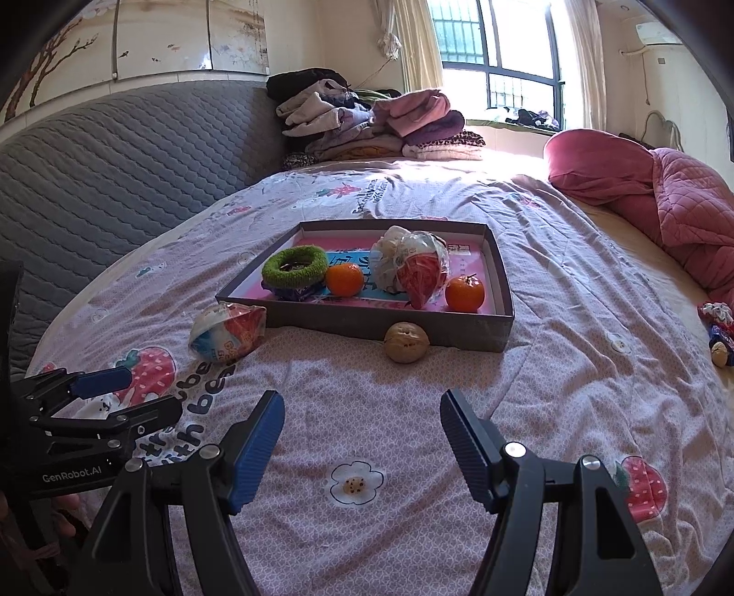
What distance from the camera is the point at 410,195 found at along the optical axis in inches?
22.68

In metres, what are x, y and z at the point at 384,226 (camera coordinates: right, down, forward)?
(0.031, -0.143, 0.410)

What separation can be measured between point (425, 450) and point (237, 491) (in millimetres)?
125

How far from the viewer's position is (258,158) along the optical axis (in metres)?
1.074

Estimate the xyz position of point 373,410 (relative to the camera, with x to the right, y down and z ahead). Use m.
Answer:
(0.006, 0.061, 0.185)

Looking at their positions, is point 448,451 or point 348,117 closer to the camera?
point 448,451

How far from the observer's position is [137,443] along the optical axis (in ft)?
0.540

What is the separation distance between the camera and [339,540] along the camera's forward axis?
4.75 inches

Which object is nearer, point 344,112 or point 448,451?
point 448,451

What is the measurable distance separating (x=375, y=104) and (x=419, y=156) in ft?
1.125

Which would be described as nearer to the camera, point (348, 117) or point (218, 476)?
point (218, 476)

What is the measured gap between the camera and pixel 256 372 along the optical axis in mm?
222

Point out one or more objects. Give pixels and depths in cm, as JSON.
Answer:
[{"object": "walnut", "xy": [406, 348], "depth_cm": 21.0}, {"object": "shallow box", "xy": [451, 332], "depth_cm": 22.3}]

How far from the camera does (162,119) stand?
1.865 ft

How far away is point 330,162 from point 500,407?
49.49 inches

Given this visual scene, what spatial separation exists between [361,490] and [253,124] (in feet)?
4.667

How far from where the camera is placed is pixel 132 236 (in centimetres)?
57.3

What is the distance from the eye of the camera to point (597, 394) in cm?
16.0
